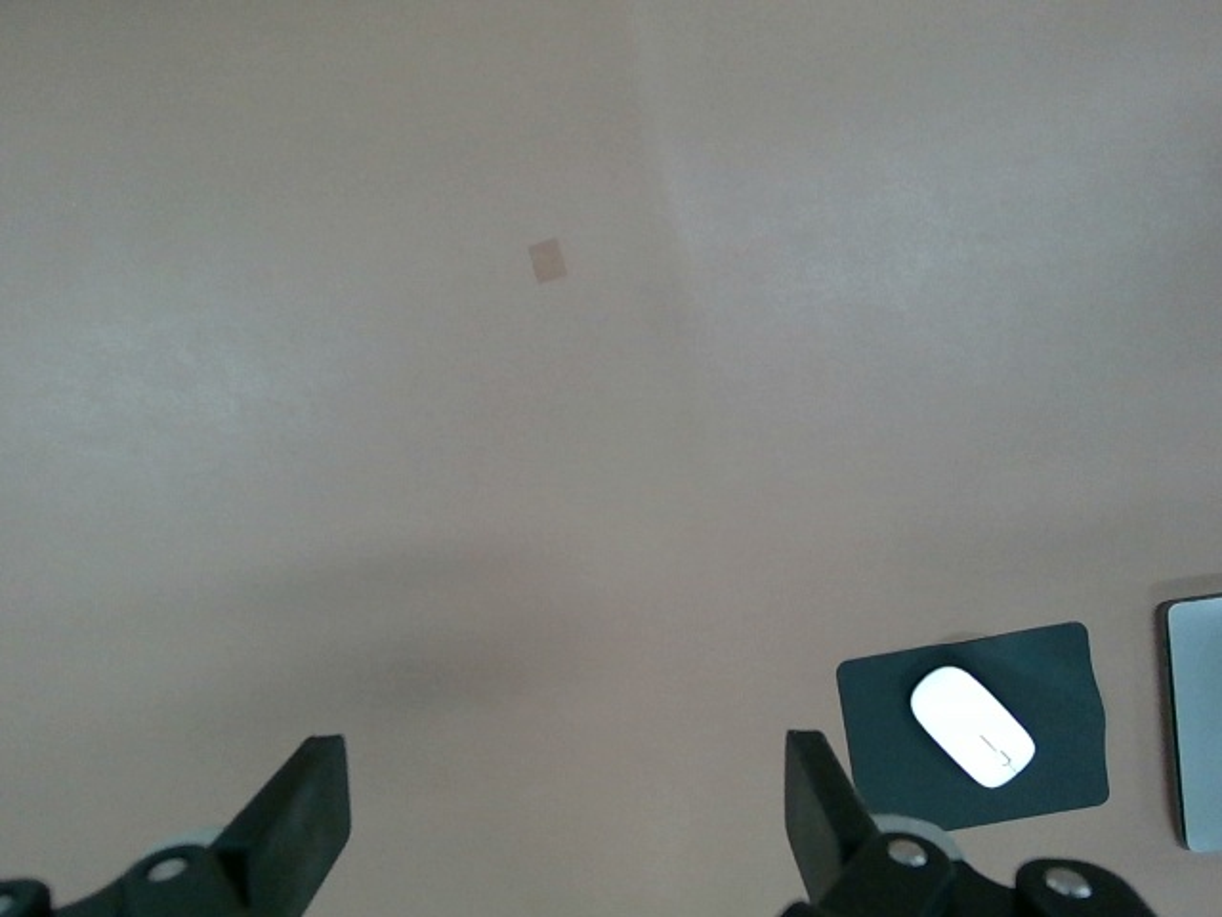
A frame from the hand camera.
If the goal is to get the mouse nearer the photo's vertical midline, should I tap its right or left side?
right

If a scanner moves across this frame left to right, which of the mouse or the long black glossy phone gets scanned earlier?
the mouse

If this image were projected onto a see-through screen, is the long black glossy phone on the right or left for viewers behind the screen?
left

